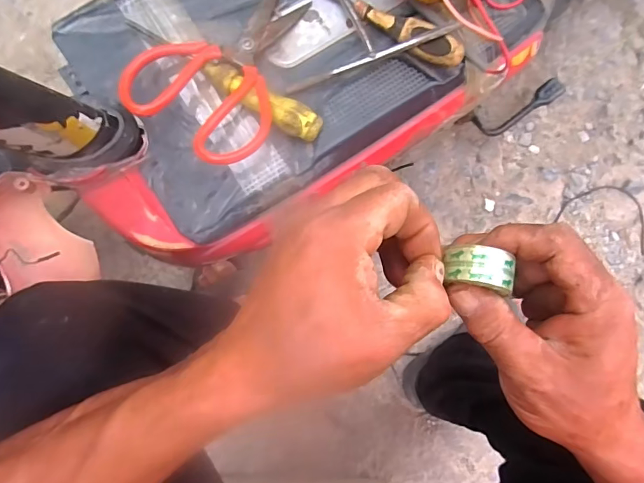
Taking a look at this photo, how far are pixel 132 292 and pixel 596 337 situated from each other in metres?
0.36

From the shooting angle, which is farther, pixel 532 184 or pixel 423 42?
pixel 532 184

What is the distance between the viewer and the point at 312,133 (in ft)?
1.37

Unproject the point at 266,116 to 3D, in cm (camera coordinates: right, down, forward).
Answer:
(-4.9, -11.3, 40.0)

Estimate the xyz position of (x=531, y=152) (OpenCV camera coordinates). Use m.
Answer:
(0.414, -0.175, 0.838)

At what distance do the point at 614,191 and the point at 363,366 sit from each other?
0.87m

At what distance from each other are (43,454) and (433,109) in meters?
0.44

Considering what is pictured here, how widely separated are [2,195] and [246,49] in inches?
9.73

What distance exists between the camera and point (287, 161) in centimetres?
43.4

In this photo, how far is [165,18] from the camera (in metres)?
0.43

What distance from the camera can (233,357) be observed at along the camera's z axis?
0.20 meters

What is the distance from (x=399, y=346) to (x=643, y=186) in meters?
0.88

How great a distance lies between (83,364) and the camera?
0.31 metres

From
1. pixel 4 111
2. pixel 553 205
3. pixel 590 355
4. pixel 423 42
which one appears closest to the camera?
pixel 590 355

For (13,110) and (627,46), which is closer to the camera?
(13,110)

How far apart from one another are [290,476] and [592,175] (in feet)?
2.62

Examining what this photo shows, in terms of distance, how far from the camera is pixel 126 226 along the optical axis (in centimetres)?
41.0

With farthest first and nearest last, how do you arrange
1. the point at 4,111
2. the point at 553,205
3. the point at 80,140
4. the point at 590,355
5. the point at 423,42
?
the point at 553,205, the point at 423,42, the point at 80,140, the point at 4,111, the point at 590,355

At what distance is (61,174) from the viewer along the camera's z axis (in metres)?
0.39

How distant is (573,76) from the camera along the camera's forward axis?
2.721ft

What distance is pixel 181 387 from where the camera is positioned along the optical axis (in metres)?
0.21

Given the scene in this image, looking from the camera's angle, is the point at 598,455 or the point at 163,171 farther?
the point at 163,171

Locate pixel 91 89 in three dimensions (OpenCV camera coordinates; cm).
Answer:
(-21.8, -14.4, 42.8)
